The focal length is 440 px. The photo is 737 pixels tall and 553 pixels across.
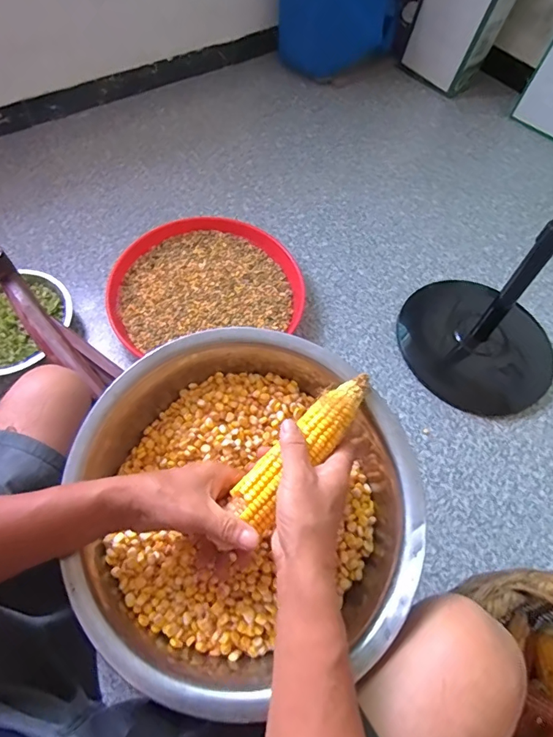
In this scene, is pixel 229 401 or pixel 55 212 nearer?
pixel 229 401

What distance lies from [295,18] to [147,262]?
1.115m

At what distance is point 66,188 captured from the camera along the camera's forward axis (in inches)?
48.18

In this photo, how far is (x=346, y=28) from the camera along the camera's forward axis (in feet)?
4.725

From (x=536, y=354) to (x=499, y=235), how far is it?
0.407 metres

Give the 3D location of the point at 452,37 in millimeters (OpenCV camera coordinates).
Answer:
(607, -1145, 1463)

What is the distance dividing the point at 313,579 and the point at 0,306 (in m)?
0.956

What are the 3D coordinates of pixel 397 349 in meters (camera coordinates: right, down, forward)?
(0.291, -0.052, 1.103)

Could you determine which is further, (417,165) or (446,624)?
(417,165)

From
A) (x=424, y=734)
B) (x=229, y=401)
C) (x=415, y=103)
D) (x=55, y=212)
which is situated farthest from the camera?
(x=415, y=103)

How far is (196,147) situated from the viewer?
1364 millimetres

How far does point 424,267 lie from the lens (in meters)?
1.226

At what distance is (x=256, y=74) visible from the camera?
157.0 cm

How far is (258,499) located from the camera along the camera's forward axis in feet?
1.389

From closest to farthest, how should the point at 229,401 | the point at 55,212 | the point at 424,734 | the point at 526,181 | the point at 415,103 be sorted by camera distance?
the point at 424,734 → the point at 229,401 → the point at 55,212 → the point at 526,181 → the point at 415,103

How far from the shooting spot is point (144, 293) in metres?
1.063

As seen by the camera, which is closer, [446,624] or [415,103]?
[446,624]

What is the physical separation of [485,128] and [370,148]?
459mm

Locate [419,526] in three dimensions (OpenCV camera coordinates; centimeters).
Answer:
(12.9, 14.2, 43.6)

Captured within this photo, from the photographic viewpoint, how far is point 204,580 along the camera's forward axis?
1.517 feet

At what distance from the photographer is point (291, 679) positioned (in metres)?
0.349

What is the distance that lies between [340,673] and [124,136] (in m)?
1.506

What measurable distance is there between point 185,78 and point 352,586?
5.583ft
